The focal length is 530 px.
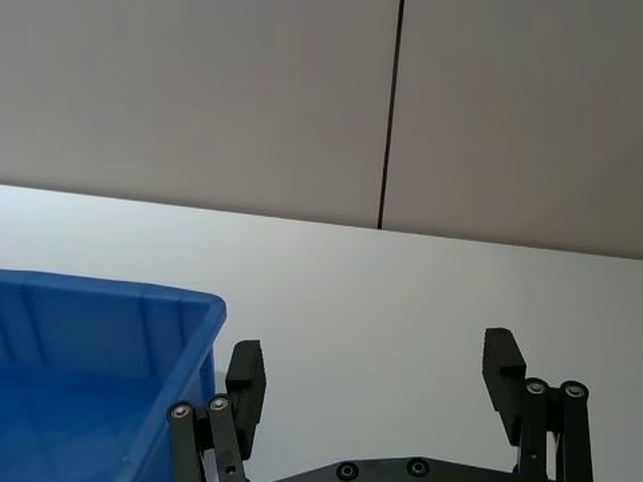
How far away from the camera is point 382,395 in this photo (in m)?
0.37

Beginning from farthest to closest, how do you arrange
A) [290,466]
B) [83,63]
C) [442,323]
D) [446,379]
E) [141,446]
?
1. [83,63]
2. [442,323]
3. [446,379]
4. [290,466]
5. [141,446]

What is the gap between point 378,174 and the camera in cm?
53.4

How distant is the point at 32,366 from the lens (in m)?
0.37

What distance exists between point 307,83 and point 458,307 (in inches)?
9.86

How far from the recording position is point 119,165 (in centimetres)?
57.7

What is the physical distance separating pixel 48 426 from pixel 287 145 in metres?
0.32

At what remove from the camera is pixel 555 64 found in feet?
1.47

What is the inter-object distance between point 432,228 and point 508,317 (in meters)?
0.14

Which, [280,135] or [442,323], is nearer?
[442,323]

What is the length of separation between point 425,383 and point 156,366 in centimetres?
18.3

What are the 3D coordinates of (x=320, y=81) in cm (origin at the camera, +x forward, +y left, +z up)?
(49.6, 0.0, 15.2)

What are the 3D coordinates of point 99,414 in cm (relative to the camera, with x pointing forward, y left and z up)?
(33.9, 13.6, -10.7)

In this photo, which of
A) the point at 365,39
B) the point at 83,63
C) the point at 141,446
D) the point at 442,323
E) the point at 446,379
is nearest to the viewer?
the point at 141,446

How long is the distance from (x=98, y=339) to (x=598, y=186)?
1.494 feet

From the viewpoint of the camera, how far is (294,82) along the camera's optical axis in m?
0.50

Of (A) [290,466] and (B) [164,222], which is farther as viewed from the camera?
(B) [164,222]

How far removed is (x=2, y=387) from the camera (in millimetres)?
353

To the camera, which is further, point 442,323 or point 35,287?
point 442,323

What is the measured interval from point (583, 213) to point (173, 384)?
429mm

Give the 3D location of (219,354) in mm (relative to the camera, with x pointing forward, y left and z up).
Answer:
(391, 73, -82)

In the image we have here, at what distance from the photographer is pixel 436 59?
1.534 feet

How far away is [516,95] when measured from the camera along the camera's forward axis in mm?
469
